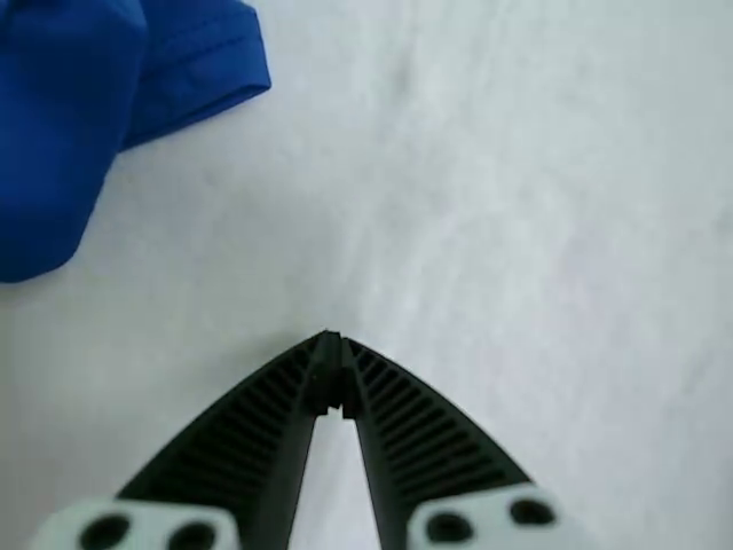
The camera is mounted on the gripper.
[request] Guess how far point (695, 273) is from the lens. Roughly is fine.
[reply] Around 13 cm.
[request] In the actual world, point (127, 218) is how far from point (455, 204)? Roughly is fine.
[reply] Around 8 cm.
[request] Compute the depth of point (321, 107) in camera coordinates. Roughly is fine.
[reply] Around 13 cm.
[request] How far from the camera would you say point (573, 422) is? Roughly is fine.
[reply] Around 13 cm.
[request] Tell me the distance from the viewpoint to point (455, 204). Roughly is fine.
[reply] Around 13 cm.
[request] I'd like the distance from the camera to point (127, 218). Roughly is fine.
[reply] Around 13 cm.
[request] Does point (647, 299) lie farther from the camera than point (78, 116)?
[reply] Yes.
